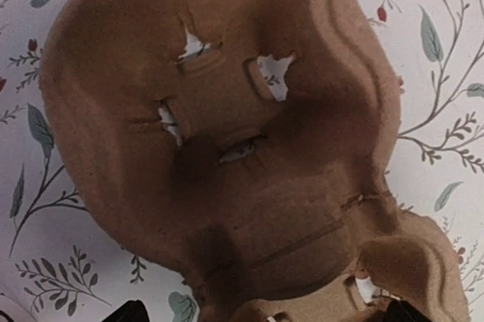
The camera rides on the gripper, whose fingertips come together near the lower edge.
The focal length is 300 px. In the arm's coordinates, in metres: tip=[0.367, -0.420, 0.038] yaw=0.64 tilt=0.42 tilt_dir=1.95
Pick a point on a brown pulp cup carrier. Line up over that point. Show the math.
Brown pulp cup carrier: pixel (269, 231)
Going straight down, the gripper lands at: (257, 280)
Offset right in the image ≈ 0.001 m
Offset up in the image ≈ 0.034 m
Image right, in the arm's axes = (cos(yaw), sin(yaw)) = (cos(0.64), sin(0.64)) = (0.802, 0.597)
Image up, in the arm's axes = (-sin(yaw), cos(yaw)) = (-0.597, 0.802)
Move = offset right × image right + offset up × image up = 0.001 × (0.802, 0.597) + 0.034 × (-0.597, 0.802) = (-0.019, 0.028) m
Goal = tip + move = (0.367, -0.420) + (-0.019, 0.028) = (0.348, -0.392) m
Distance to move = √((-0.019)² + 0.028²) = 0.034 m
Lined up to begin with (within 0.02 m)? 0.034 ≥ 0.02, so no
